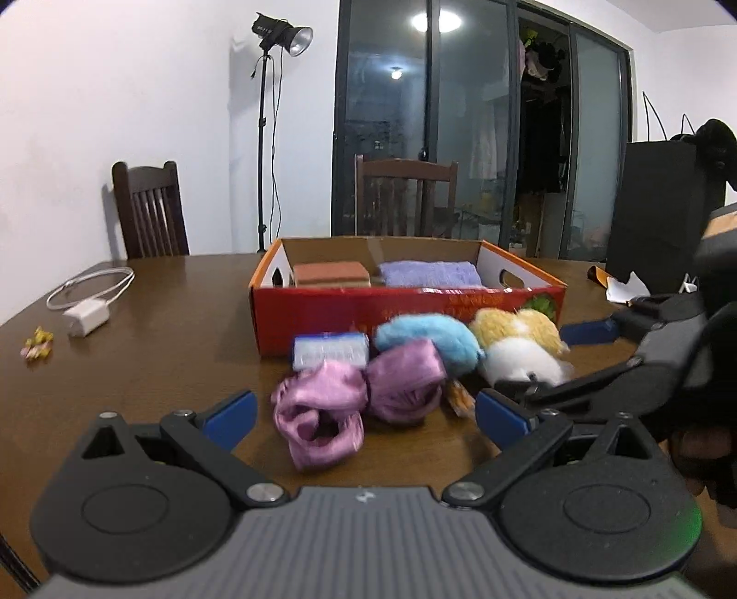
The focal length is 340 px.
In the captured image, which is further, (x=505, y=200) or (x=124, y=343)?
(x=505, y=200)

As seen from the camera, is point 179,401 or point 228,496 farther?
point 179,401

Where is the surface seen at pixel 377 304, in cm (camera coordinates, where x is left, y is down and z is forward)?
(-0.9, -0.5, 30.8)

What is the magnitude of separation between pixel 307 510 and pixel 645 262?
738 millimetres

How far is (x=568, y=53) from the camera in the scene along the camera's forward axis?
1.700 meters

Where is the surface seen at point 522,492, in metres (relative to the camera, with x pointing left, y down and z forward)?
(-0.031, 0.036, 0.056)

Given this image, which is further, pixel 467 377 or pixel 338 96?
pixel 338 96

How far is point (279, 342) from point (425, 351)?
143 millimetres

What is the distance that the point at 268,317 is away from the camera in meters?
0.300

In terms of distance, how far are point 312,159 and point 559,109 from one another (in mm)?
1922

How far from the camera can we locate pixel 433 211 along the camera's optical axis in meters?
1.528

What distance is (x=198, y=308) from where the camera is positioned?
0.421 meters

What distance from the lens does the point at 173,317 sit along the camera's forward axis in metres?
0.392

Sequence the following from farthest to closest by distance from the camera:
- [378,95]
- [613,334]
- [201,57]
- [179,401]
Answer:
[378,95]
[201,57]
[179,401]
[613,334]

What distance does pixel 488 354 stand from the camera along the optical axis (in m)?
0.262

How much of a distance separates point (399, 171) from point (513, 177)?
1.210m

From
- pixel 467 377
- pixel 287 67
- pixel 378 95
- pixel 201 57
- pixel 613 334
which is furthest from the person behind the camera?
pixel 378 95

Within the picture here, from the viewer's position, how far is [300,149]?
178.6 cm

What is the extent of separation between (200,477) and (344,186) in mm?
2124

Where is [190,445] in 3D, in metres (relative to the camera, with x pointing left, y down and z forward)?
(0.046, 0.036, 0.077)

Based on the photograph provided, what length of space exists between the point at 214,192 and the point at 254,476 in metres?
1.790

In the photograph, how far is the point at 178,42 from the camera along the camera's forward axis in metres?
0.838

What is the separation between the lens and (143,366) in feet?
0.947
